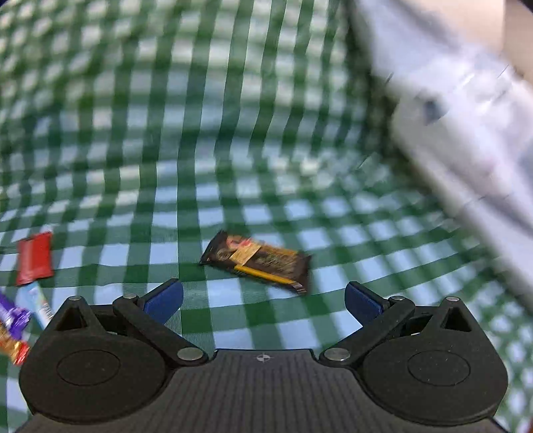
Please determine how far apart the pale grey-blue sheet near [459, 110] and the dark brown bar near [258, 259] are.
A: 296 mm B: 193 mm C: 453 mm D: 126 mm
C
